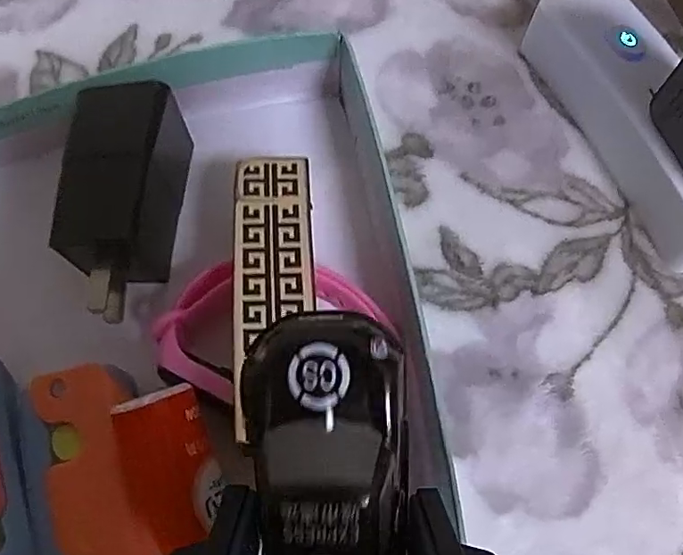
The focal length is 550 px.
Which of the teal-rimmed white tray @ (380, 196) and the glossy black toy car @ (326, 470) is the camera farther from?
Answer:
the teal-rimmed white tray
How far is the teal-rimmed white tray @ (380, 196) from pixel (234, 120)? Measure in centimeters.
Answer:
6.8 cm
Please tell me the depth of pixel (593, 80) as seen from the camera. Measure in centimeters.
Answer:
18.0 cm
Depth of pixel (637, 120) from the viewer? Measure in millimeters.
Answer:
169 mm
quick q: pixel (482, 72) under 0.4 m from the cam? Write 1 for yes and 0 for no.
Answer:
1
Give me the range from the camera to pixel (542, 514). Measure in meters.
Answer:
0.148 m
